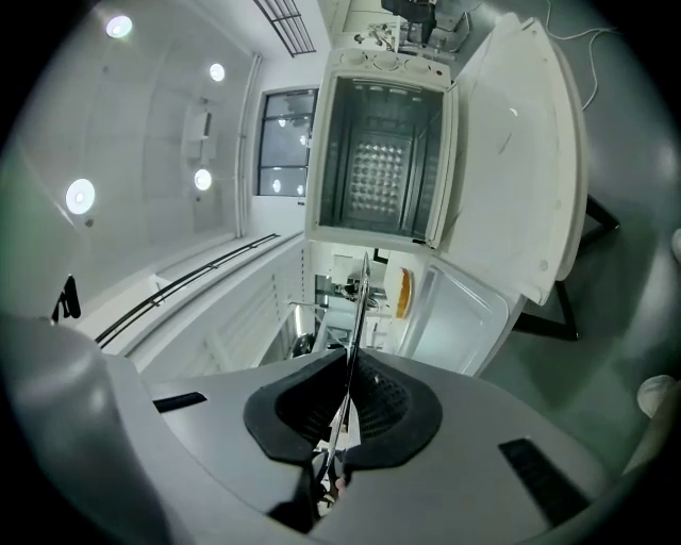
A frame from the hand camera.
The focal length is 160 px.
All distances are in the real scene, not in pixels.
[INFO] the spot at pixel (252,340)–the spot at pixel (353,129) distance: 3433mm
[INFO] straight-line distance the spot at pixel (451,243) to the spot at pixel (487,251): 93mm
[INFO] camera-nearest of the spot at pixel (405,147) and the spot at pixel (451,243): the spot at pixel (451,243)
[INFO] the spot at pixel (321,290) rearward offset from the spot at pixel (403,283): 5016mm
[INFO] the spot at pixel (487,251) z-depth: 157mm
